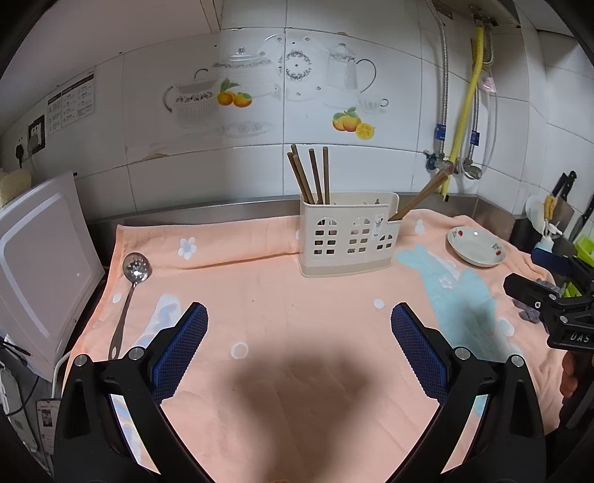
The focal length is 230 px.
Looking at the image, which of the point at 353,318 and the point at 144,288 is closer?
the point at 353,318

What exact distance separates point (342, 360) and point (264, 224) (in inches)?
11.40

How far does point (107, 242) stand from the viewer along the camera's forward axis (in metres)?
0.383

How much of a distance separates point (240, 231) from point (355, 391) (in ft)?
1.132

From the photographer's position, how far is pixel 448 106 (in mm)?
429

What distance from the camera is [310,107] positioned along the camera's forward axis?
1.291 ft

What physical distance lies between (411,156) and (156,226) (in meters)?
0.599

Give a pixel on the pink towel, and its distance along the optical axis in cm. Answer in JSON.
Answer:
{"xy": [297, 371], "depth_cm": 25.4}

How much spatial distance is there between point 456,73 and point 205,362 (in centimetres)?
84.1

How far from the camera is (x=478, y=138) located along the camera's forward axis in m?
0.433

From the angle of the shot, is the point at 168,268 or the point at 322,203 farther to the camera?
the point at 168,268

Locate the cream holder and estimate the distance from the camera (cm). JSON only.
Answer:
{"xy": [349, 234], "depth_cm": 38.7}

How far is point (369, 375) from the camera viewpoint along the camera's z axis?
245mm

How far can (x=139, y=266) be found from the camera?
0.381 metres

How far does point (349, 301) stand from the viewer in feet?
1.204

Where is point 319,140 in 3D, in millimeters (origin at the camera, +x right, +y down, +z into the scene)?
(40, -200, 432)

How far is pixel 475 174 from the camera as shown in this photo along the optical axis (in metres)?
0.466

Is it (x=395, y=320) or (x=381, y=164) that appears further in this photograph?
(x=381, y=164)

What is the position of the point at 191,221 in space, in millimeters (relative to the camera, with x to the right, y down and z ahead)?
(-216, -38, 423)
